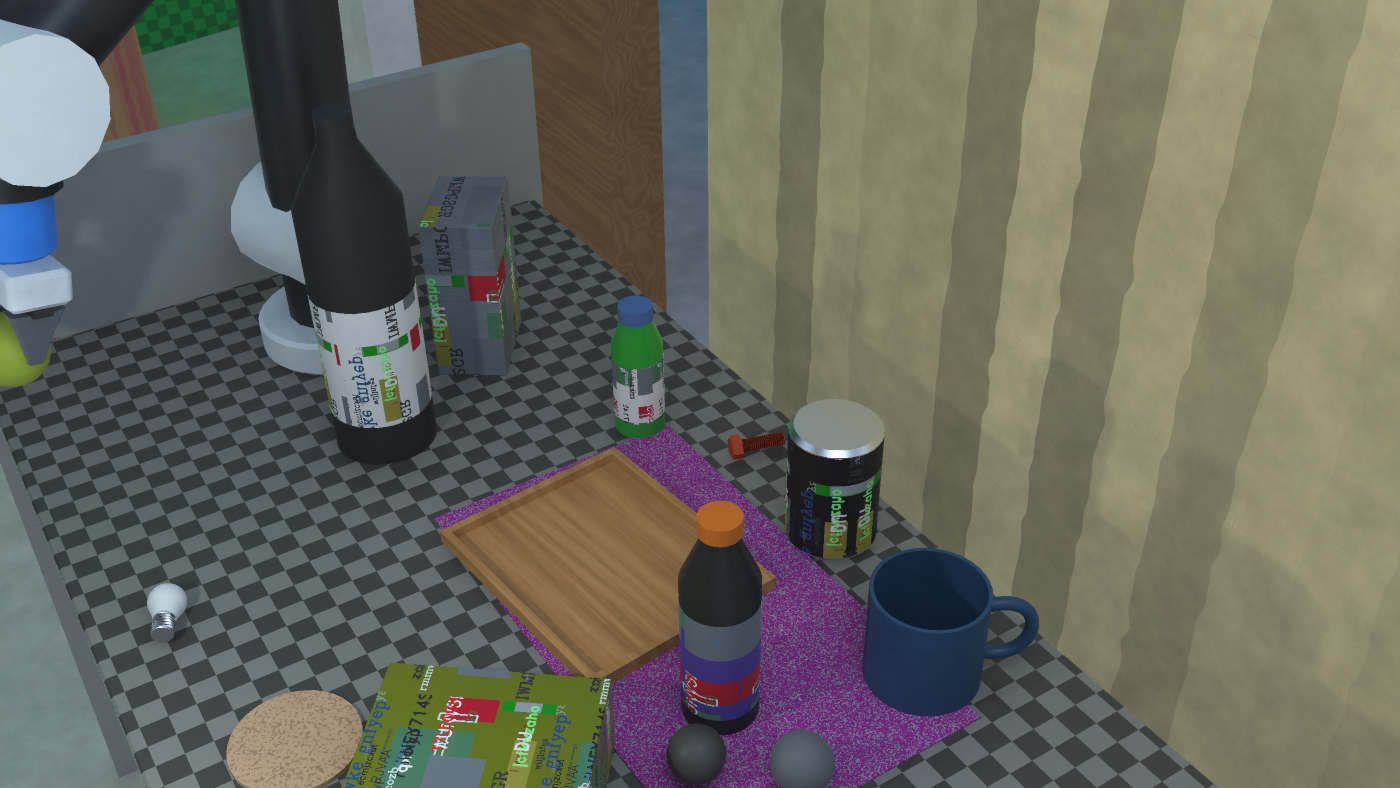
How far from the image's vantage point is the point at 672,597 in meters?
1.09

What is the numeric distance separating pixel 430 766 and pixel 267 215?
60.7 cm

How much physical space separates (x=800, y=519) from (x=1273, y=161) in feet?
1.45

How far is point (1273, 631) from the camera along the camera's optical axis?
3.971 feet

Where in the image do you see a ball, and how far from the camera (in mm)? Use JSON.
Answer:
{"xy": [802, 760], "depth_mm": 922}

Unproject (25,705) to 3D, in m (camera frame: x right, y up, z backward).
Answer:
(-0.856, -0.396, -1.814)

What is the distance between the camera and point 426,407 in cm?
124.1

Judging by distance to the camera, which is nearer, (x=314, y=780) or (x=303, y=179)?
(x=314, y=780)

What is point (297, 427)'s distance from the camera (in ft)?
4.21

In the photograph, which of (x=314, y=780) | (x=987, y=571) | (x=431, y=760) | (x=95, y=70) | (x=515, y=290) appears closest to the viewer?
(x=431, y=760)

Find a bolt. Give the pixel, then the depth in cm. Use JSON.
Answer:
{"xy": [753, 443], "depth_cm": 123.9}

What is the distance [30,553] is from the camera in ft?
6.72

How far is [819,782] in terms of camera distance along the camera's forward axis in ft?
3.03

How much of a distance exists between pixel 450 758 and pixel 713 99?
3.339ft

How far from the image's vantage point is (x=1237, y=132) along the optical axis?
107.4cm

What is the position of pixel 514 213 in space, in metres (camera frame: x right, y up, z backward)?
(-0.208, 0.203, -1.604)

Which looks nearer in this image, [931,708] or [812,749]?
[812,749]

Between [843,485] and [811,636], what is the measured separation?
0.12 metres

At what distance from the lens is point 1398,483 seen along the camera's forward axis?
1.05 m
